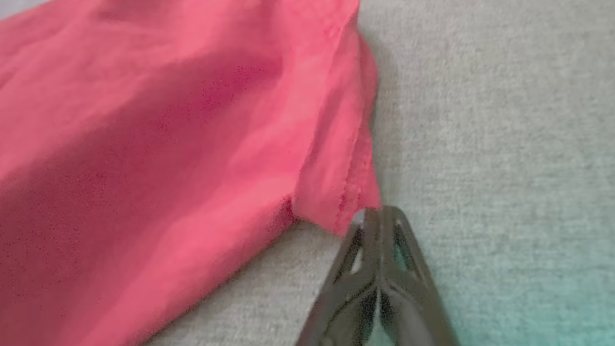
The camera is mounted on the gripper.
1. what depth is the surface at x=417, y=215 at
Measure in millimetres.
103
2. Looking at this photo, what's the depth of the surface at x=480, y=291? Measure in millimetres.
87
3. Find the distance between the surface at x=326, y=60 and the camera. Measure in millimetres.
128
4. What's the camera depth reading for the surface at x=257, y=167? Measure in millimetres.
119
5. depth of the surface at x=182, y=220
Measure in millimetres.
117
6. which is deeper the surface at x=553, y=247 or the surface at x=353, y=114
surface at x=353, y=114
